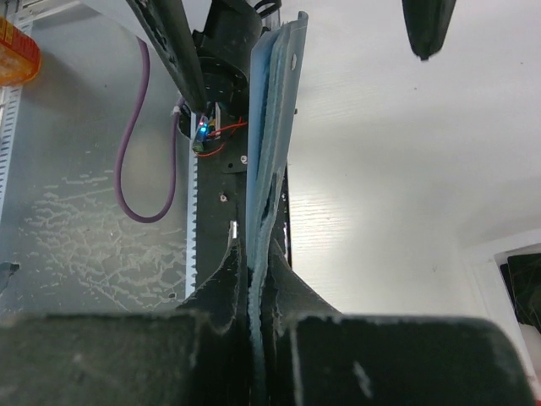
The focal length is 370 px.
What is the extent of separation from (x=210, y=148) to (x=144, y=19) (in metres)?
0.364

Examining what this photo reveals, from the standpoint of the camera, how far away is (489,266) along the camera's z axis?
308 mm

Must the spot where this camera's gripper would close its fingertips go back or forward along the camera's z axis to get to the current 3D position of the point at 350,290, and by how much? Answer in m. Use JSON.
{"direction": "forward", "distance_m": 0.230}

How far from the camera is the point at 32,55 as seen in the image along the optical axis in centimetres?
59.5

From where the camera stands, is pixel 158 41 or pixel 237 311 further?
pixel 158 41

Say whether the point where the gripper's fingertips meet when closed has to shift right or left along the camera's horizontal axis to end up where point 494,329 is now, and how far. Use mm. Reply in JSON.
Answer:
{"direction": "right", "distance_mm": 27}

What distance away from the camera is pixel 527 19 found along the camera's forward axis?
38.7 cm

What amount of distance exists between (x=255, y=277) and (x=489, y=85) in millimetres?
393

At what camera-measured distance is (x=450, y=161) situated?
14.88 inches

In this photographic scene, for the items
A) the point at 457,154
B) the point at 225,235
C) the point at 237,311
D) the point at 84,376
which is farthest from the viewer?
the point at 225,235

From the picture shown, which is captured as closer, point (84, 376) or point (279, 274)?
point (84, 376)

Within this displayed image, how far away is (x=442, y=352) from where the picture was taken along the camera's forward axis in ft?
0.105

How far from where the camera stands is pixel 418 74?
0.410 m

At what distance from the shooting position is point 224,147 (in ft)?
1.491

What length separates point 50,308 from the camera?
0.489 metres

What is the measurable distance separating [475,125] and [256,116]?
354mm

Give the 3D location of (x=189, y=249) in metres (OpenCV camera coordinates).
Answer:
(-0.099, 0.057, 0.444)

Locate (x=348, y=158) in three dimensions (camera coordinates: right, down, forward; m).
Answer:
(0.087, -0.050, 0.412)

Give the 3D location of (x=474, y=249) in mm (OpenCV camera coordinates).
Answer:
(175, 40, 316)

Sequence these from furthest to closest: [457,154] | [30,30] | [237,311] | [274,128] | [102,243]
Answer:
[30,30] → [102,243] → [457,154] → [274,128] → [237,311]

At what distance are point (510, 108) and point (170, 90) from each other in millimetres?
415

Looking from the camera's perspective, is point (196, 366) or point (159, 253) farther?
point (159, 253)

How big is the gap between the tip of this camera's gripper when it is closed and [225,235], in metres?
0.287

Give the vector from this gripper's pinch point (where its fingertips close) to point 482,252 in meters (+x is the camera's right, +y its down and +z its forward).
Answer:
(0.184, 0.024, 0.161)

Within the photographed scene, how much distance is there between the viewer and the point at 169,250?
453 millimetres

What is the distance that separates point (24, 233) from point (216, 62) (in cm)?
42.0

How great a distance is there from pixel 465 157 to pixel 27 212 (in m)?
0.598
